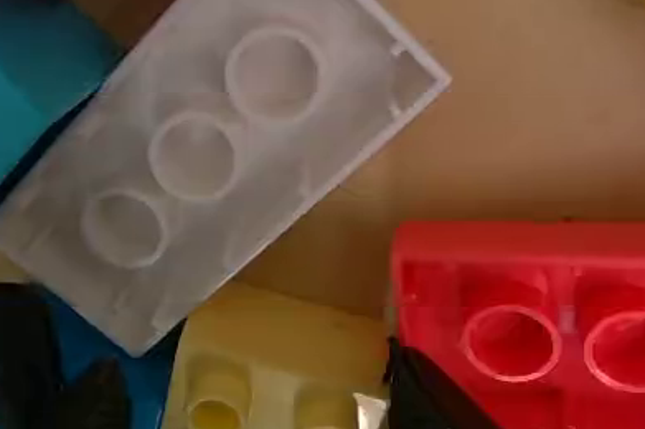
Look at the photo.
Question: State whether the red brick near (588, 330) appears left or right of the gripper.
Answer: That's right.

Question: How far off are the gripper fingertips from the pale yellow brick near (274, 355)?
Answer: 0.5 centimetres away.

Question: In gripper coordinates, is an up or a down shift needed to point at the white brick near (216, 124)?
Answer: It's up.

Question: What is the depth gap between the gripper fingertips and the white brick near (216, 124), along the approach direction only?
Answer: The white brick near (216, 124) is 0.8 centimetres ahead.

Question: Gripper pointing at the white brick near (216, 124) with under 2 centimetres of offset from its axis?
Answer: Nope.

